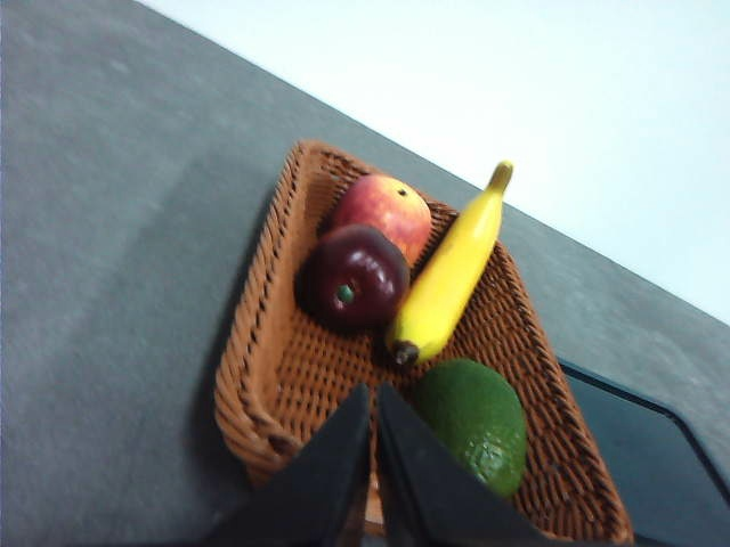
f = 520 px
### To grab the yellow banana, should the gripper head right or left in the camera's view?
right

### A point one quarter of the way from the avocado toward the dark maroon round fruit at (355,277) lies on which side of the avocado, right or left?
left

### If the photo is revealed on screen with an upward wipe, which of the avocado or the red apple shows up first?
the avocado

